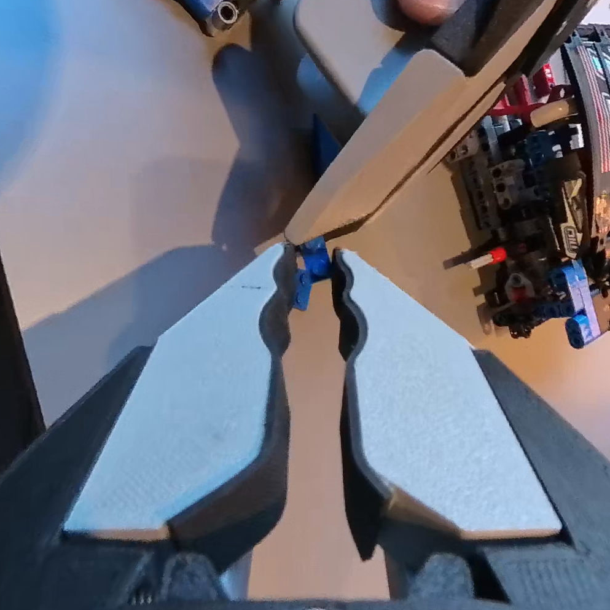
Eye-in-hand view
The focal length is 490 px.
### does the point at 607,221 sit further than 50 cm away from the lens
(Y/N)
N

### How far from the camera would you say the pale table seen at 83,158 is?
16.6 cm

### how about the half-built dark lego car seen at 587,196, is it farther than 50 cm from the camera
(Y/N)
N

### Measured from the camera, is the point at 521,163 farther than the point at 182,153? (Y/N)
Y

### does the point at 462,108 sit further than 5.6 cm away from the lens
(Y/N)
Y

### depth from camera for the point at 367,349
9.6 cm

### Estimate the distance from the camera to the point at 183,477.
7.1 cm

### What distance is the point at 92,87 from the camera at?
17.0 cm

